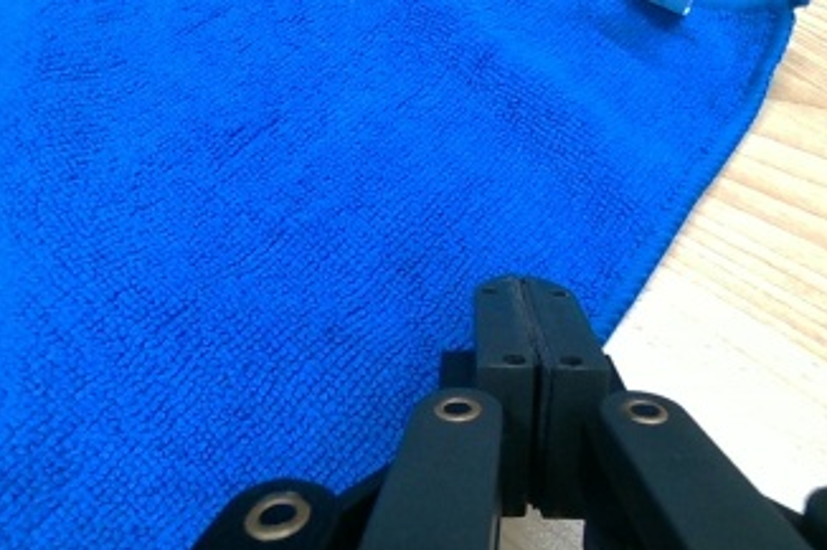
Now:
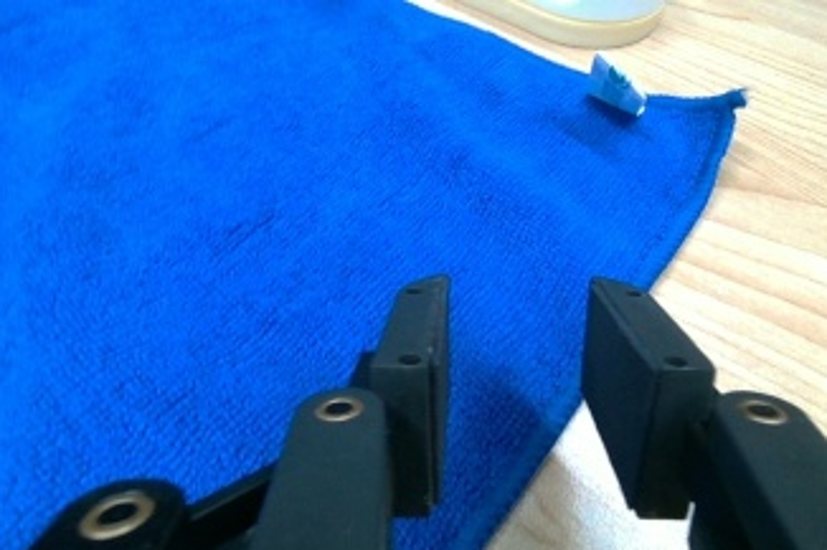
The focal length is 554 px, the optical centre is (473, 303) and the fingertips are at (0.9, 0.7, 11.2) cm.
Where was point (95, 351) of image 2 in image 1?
[85, 257]
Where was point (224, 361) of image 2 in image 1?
[228, 272]
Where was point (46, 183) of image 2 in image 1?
[22, 73]
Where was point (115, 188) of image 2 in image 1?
[100, 82]
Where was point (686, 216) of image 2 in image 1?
[733, 129]
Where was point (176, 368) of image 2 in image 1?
[175, 279]
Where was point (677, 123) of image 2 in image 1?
[726, 26]
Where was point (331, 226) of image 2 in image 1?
[342, 130]
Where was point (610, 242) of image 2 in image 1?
[651, 153]
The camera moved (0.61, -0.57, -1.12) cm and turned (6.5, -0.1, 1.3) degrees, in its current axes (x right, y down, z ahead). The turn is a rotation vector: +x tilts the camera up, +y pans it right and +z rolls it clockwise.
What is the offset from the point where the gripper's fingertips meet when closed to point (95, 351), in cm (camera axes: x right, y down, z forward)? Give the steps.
Match in image 1: (85, 257)
Lens distortion: small
Corrected for the turn = (85, 257) rotated by (-6.5, 0.1, -1.3) degrees = (87, 329)
Parallax in y = 329 - 351 = -22 px
Pixels from centre = 329 - 303 = 26 px
Depth = (focal length * move down - pixels from centre * move ahead) / parallax = (554 * (-0.57) - 26 * (-1.12)) / (-22) = (-315.78 - (-29.12)) / (-22) = -286.66 / (-22) = 13.0 cm
Right of the camera = (x - centre x) * depth / focal length = (95 - 473) * 13.0 / 554 = -8.9 cm
Down from the camera = (y - centre y) * depth / focal length = (351 - 303) * 13.0 / 554 = 1.1 cm
Offset = (right, down, depth) - fingertips = (-8.9, 1.1, 13.0) - (0.9, 0.7, 11.2) = (-9.8, 0.4, 1.8) cm
Would closing now pinch that exact spot? no
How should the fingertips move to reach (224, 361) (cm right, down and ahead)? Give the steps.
Match in image 1: (228, 272)
Lens distortion: small
Corrected for the turn = (228, 272) rotated by (-6.5, 0.1, -1.3) degrees = (229, 340)
Parallax in y = 340 - 361 = -21 px
Pixels from centre = 340 - 303 = 37 px
Depth = (focal length * move down - pixels from centre * move ahead) / parallax = (554 * (-0.57) - 37 * (-1.12)) / (-21) = (-315.78 - (-41.44)) / (-21) = -274.34 / (-21) = 13.1 cm
Right of the camera = (x - centre x) * depth / focal length = (224 - 473) * 13.1 / 554 = -5.9 cm
Down from the camera = (y - centre y) * depth / focal length = (361 - 303) * 13.1 / 554 = 1.4 cm
Offset = (right, down, depth) - fingertips = (-5.9, 1.4, 13.1) - (0.9, 0.7, 11.2) = (-6.8, 0.7, 1.9) cm
Would closing now pinch that exact spot? no
